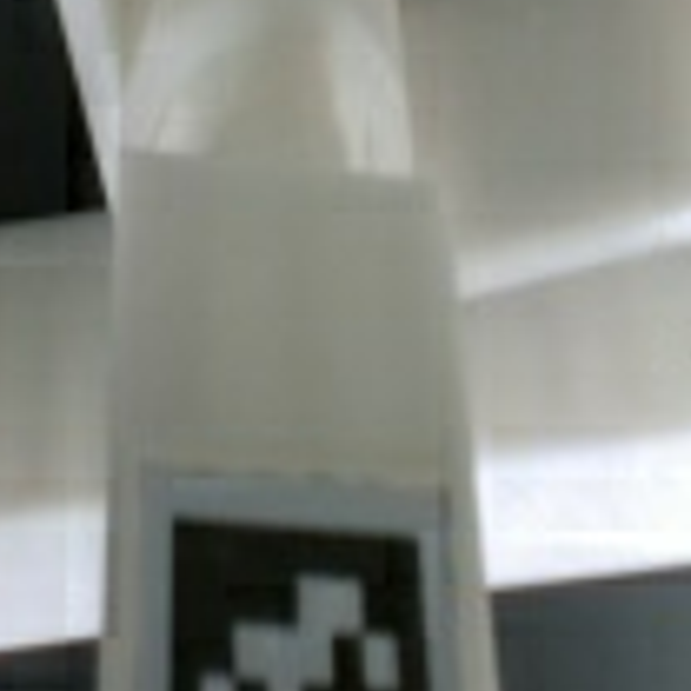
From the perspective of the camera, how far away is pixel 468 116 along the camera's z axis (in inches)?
5.55

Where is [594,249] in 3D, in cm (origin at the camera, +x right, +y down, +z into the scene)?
(3.1, -0.7, 13.7)

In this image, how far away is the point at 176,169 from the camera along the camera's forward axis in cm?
9.5

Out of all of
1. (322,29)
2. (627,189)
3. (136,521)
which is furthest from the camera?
(627,189)

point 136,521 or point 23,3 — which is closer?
point 136,521

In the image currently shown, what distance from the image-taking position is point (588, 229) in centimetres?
13.6

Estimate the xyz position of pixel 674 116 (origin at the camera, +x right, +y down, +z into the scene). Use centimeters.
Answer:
(4.1, -1.6, 13.6)

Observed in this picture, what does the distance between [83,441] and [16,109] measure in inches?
1.15

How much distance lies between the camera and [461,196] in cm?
13.8

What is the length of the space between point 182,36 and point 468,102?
0.046 metres

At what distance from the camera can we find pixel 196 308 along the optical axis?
9.0cm

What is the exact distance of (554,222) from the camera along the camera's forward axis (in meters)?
0.136

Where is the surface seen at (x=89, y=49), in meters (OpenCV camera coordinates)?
(-0.028, -0.018, 0.113)

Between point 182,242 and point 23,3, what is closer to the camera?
point 182,242

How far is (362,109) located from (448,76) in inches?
1.28

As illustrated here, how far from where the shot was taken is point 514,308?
0.488 ft

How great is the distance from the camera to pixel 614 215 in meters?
0.135

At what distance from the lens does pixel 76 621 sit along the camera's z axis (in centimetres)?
15.3

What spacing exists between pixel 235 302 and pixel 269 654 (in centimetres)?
1.9

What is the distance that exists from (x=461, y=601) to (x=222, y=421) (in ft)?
0.069

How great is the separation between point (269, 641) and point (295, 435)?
11 millimetres

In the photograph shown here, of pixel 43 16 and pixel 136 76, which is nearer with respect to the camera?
pixel 136 76

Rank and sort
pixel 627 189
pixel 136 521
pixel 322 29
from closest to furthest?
pixel 136 521, pixel 322 29, pixel 627 189
